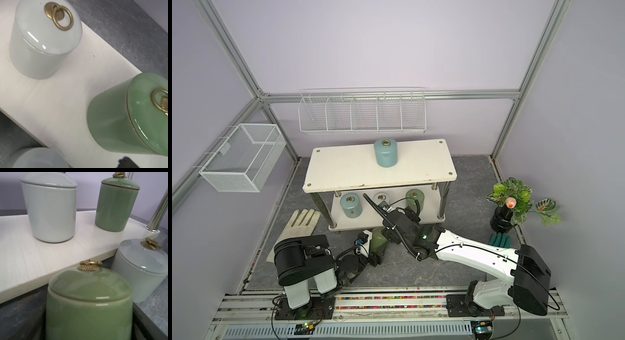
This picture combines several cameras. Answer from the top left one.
> What's the spatial distance between the green canister located at (140, 116) and the spot at pixel (103, 62) (cm)? Round it.
14 cm
> Which one is more distant from the lens: the spot at pixel (16, 23) or the green canister located at (140, 116)?
the green canister located at (140, 116)
> What's the depth of the spot at pixel (7, 98) in this frame (cm)? Round it.
20 cm
> Guess how far the spot at pixel (60, 116) is from the lens. In cm, please. Round it.
23 cm
> Which is nearer to us in this shot, the spot at pixel (119, 165) or the spot at pixel (15, 75)?
the spot at pixel (119, 165)
> Work out how far the spot at pixel (119, 165) is from the spot at pixel (16, 23). In cm, please. Round it.
14 cm
